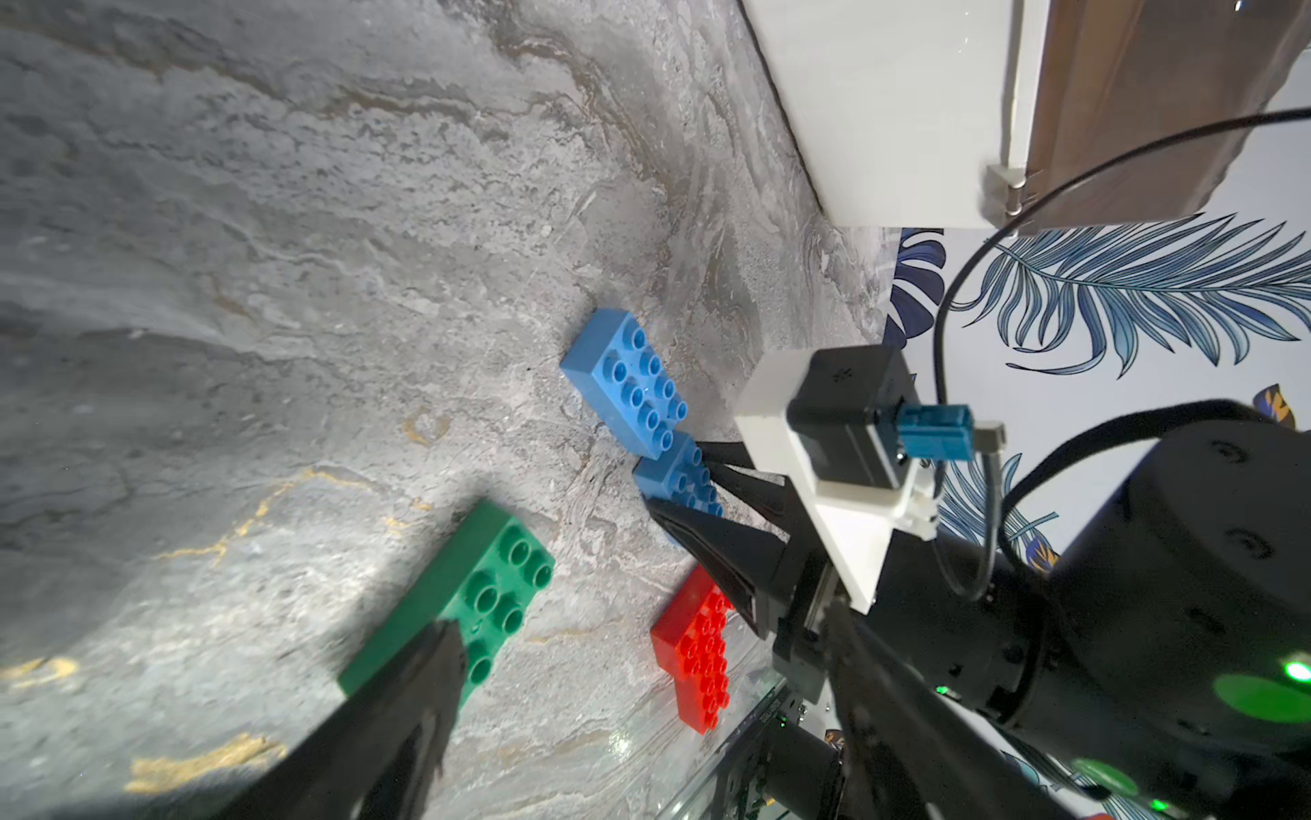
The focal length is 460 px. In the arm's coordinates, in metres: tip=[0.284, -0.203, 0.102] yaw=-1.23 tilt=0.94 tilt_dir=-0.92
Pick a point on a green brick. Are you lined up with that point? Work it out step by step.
Green brick: at (494, 565)
Going straight down, the gripper lands at: (421, 514)
Offset right in the picture ≈ 0.012 m
Offset up in the picture ≈ -0.016 m
Picture right, in the arm's axes = (cos(yaw), sin(yaw)) = (cos(-1.23), sin(-1.23)) = (0.334, -0.942)
Picture up, in the arm's axes = (-sin(yaw), cos(yaw)) = (0.942, 0.334)
Move = offset right × picture right + offset up × picture up = 0.012 × (0.334, -0.942) + (-0.016) × (0.942, 0.334) = (-0.011, -0.017) m
Target = tip + move = (0.284, -0.203) + (-0.011, -0.017) = (0.273, -0.220) m
Length of the move = √((-0.011)² + (-0.017)²) = 0.02025 m
Lined up (within 0.02 m)? 0.02025 ≥ 0.02, so no
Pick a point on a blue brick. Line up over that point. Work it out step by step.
Blue brick: at (612, 365)
Going straight down, the gripper lands at: (421, 514)
Offset right in the picture ≈ 0.068 m
Offset up in the picture ≈ 0.039 m
Picture right, in the arm's axes = (cos(yaw), sin(yaw)) = (cos(-1.23), sin(-1.23)) = (0.334, -0.942)
Picture up, in the arm's axes = (-sin(yaw), cos(yaw)) = (0.942, 0.334)
Move = offset right × picture right + offset up × picture up = 0.068 × (0.334, -0.942) + 0.039 × (0.942, 0.334) = (0.059, -0.051) m
Target = tip + move = (0.284, -0.203) + (0.059, -0.051) = (0.343, -0.254) m
Length of the move = √(0.059² + (-0.051)²) = 0.078 m
Lined up before the move (within 0.02 m)? 0.078 ≥ 0.02, so no
